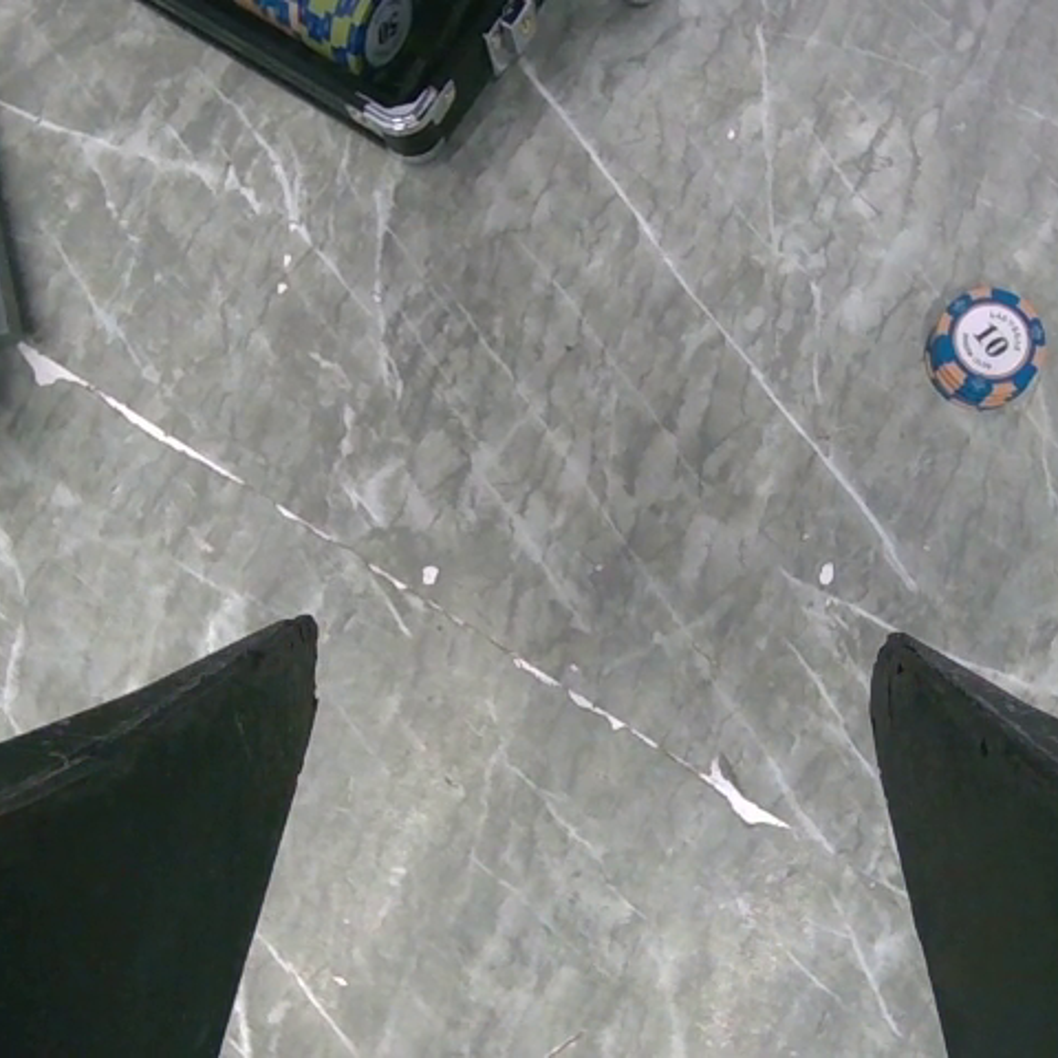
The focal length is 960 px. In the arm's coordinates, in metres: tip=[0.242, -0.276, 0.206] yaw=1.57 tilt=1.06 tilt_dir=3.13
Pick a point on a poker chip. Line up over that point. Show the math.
Poker chip: at (986, 347)
Spot straight below the gripper: (602, 677)
Gap right in the picture ≈ 0.138 m
Gap up in the picture ≈ 0.118 m
Picture right, in the arm's axes = (cos(yaw), sin(yaw)) = (cos(1.57), sin(1.57)) = (0.001, 1.000)
Picture up, in the arm's axes = (-sin(yaw), cos(yaw)) = (-1.000, 0.001)
Move = gap right × picture right + gap up × picture up = 0.138 × (0.001, 1.000) + 0.118 × (-1.000, 0.001) = (-0.118, 0.138) m
Goal = tip + move = (0.242, -0.276) + (-0.118, 0.138) = (0.124, -0.138) m
Distance to move = √((-0.118)² + 0.138²) = 0.182 m
Lined up before the move (within 0.02 m)? 0.182 ≥ 0.02, so no
